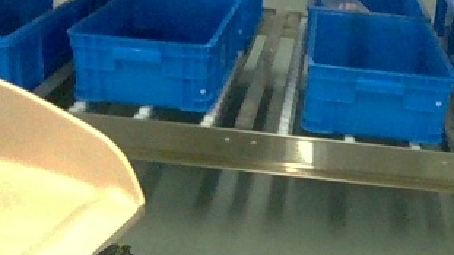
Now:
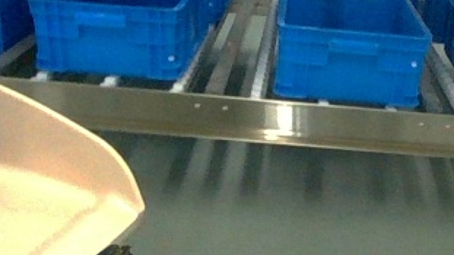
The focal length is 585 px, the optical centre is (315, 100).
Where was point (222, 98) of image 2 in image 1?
[251, 133]
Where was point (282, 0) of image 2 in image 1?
[311, 32]
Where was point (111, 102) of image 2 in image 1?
[144, 134]
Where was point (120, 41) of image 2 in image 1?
[154, 75]
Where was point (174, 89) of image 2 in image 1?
[204, 122]
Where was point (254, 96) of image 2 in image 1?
[282, 131]
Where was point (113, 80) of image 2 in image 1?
[146, 112]
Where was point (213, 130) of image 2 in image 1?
[240, 162]
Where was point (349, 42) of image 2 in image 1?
[375, 82]
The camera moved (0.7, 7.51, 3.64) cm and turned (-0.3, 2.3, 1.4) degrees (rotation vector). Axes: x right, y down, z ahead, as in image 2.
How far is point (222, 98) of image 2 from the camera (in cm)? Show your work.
Match in image 1: (251, 133)
Lens distortion: small
Without the rotation = (251, 133) rotated by (0.3, -2.3, -1.4) degrees = (228, 132)
Parallax in y = 132 - 98 = 34 px
Pixels from centre = 132 - 100 = 32 px
Depth = (focal length * move down - pixels from centre * move ahead) / parallax = (585 * 7.51 - 32 * 3.64) / 34 = (4393.35 - 116.48) / 34 = 4276.87 / 34 = 125.8 cm
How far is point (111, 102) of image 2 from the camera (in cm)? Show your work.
Match in image 1: (144, 134)
Lens distortion: small
Without the rotation = (144, 134) rotated by (0.3, -2.3, -1.4) degrees = (119, 136)
Parallax in y = 136 - 102 = 34 px
Pixels from centre = 136 - 100 = 36 px
Depth = (focal length * move down - pixels from centre * move ahead) / parallax = (585 * 7.51 - 36 * 3.64) / 34 = (4393.35 - 131.04) / 34 = 4262.31 / 34 = 125.4 cm
